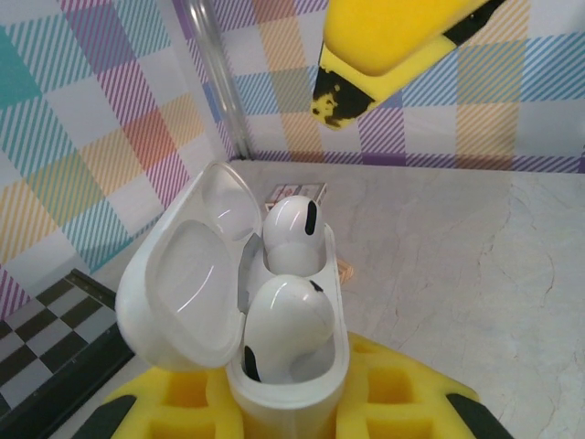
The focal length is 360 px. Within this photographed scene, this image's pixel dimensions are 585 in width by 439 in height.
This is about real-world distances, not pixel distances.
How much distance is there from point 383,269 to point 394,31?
38.2 cm

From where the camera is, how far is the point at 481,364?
0.994 feet

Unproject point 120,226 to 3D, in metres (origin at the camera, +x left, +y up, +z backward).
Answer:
(0.296, -0.010, -0.632)

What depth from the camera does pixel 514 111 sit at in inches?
21.56

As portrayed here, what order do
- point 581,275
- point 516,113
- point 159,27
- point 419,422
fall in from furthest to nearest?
1. point 159,27
2. point 516,113
3. point 581,275
4. point 419,422

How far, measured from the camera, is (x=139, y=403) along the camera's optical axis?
0.058m

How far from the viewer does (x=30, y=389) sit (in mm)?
344

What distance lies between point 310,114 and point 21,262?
561mm

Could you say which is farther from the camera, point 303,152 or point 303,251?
point 303,152

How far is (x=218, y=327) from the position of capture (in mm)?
57

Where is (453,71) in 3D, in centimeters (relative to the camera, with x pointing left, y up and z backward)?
(-26.2, 23.4, -56.0)

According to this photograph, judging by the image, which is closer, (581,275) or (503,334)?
(503,334)

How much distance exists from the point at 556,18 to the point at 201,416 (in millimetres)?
623

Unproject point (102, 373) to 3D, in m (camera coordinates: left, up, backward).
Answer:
(0.197, -0.163, -0.379)

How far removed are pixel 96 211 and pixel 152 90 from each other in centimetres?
24.6

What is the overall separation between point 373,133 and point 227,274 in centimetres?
67.1

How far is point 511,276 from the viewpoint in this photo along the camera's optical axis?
371mm

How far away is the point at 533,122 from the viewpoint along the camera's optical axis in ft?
1.783

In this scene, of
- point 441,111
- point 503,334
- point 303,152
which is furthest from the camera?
point 303,152

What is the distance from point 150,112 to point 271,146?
284mm

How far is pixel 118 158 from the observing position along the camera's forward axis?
618 mm

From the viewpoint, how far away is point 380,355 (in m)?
0.072

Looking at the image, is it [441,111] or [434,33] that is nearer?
[434,33]
